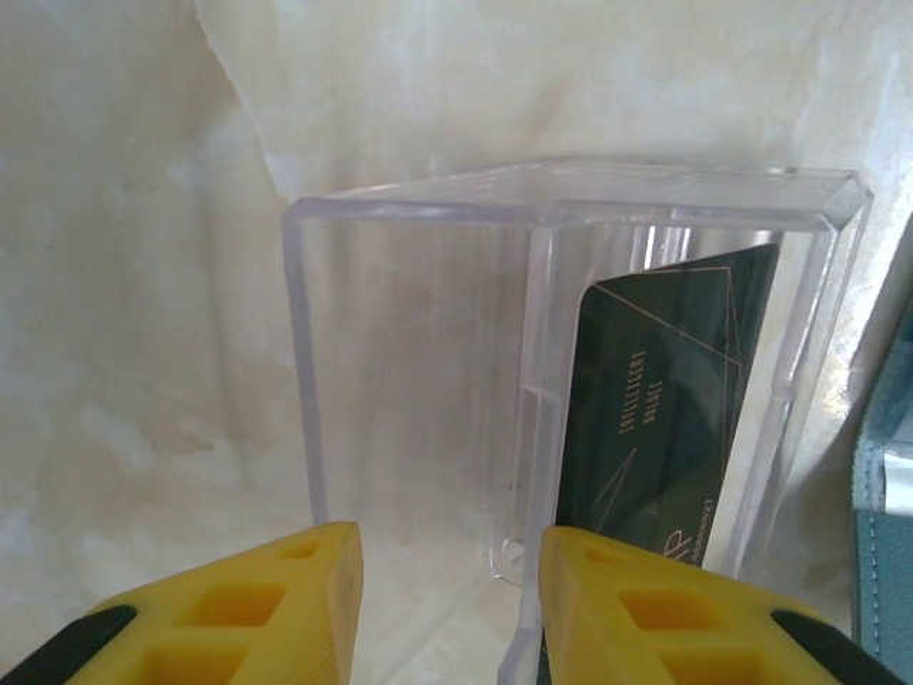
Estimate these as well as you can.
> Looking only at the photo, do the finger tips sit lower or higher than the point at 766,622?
Higher.
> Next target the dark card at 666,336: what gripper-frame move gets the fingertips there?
0.037 metres right, 0.031 metres up, 0.019 metres forward.
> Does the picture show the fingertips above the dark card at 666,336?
No.
